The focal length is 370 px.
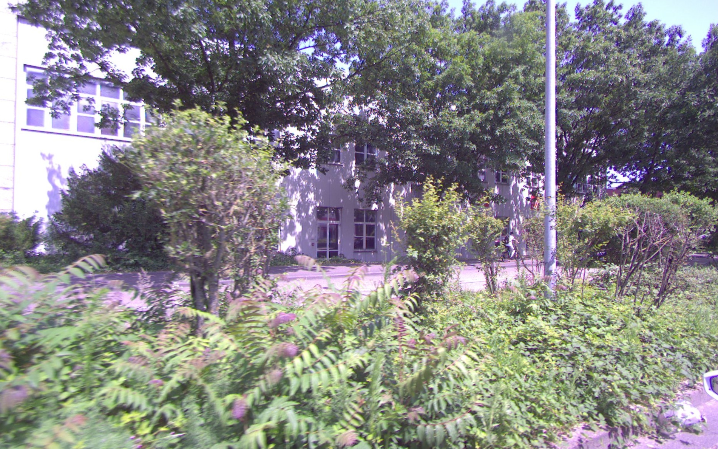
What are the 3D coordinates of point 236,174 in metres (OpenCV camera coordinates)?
(-0.89, -0.35, 2.71)

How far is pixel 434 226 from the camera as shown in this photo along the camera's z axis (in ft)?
13.0

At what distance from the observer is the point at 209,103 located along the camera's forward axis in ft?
8.21

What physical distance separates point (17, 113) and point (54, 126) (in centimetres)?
140

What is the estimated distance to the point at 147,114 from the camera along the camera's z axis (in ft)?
8.85

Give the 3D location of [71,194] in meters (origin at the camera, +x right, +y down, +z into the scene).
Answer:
(-12.21, -1.25, 15.88)

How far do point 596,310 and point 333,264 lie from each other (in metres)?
12.6

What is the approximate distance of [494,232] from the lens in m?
6.33

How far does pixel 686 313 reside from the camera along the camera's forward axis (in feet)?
16.9

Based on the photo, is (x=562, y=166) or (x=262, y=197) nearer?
(x=262, y=197)

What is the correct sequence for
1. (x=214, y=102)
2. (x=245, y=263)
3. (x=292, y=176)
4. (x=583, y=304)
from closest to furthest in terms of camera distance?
(x=214, y=102), (x=245, y=263), (x=583, y=304), (x=292, y=176)

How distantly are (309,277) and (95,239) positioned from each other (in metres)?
7.77

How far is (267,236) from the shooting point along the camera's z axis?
363cm

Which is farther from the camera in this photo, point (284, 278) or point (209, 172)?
point (284, 278)

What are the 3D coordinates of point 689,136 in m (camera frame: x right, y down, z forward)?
(17.35, -4.46, 19.51)

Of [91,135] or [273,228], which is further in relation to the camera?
[91,135]

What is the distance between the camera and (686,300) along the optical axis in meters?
6.08

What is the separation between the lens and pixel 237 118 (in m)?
3.12

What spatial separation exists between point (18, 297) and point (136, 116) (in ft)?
30.7

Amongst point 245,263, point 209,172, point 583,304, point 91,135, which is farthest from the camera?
point 91,135

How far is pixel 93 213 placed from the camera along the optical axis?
14.0 meters

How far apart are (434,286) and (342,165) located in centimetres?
2327

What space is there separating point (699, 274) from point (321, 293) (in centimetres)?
916
